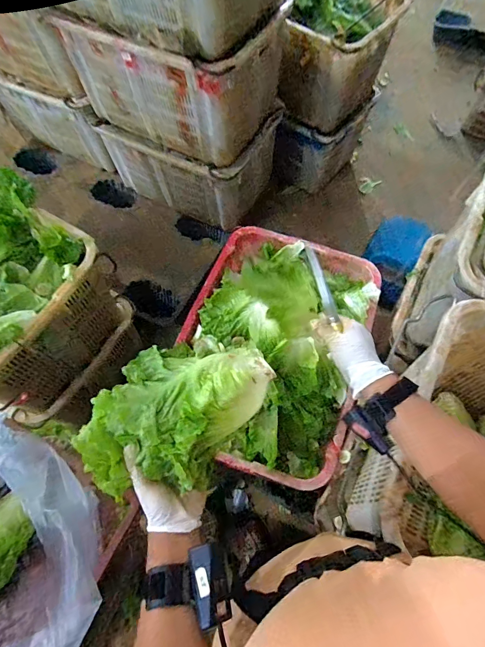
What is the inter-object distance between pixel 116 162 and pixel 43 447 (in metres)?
1.326

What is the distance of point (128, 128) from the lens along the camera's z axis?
130.1 cm

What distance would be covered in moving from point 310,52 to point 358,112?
411 millimetres

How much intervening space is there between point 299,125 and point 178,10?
0.753m

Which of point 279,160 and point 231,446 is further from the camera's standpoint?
point 279,160

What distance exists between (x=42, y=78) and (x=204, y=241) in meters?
0.838

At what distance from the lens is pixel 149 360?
1.465ft

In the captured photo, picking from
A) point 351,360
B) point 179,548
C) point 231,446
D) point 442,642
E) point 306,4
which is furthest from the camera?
point 306,4

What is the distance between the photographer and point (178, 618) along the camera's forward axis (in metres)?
0.337

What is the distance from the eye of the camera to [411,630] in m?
0.208

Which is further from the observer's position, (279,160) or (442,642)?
(279,160)

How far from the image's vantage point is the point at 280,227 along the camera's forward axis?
181.8 cm

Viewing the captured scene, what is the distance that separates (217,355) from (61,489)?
0.355m

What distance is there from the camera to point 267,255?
3.705 ft

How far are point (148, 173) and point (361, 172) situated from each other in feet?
4.131

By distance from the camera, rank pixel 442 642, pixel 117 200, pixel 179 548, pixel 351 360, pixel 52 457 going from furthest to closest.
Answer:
pixel 117 200 → pixel 52 457 → pixel 351 360 → pixel 179 548 → pixel 442 642

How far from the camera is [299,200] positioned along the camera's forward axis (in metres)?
1.752

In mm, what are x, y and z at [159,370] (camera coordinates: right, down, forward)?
(-101, 58, 429)

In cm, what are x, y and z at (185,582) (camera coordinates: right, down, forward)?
(-5.8, 26.7, 35.3)

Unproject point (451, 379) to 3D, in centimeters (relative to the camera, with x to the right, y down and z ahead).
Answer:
(52.0, 14.1, 84.3)

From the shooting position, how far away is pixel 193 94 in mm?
1015

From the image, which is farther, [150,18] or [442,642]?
[150,18]

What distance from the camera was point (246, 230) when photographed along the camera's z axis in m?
1.098
